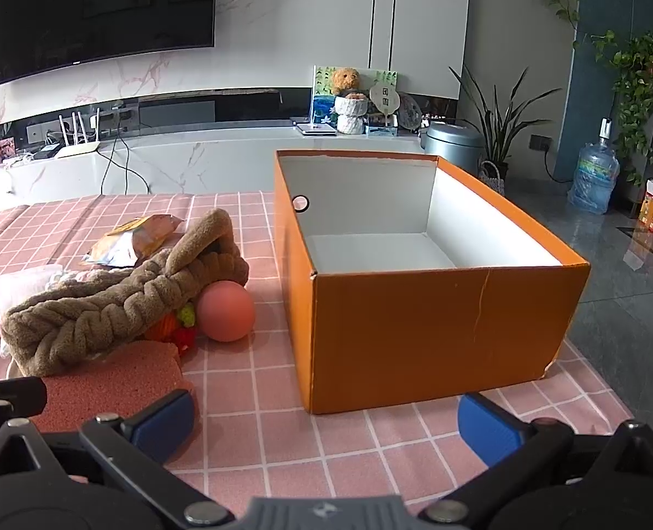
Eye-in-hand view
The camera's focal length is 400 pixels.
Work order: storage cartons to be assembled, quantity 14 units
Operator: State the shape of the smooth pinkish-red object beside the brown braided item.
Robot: Round, like a ball
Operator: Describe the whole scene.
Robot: A gripper reaches over a table with a pink checked covering, which holds an open orange box with a white interior, a brown braided item and a few colourful objects. Behind it is a living area with a television, a long low cabinet, potted greenery and a large water bottle on the floor.
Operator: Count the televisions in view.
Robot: One
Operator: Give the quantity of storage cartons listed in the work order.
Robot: The work order lists 14 units.
Operator: Next: depth of the spot at pixel <527, 16> minus depth of the open orange cardboard box at <422, 332>.
Robot: around 148cm
